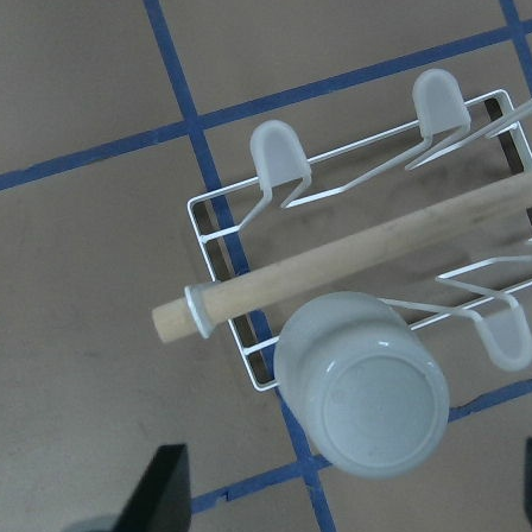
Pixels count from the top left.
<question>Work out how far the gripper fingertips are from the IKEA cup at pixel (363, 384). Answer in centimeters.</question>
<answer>5.1 centimeters</answer>
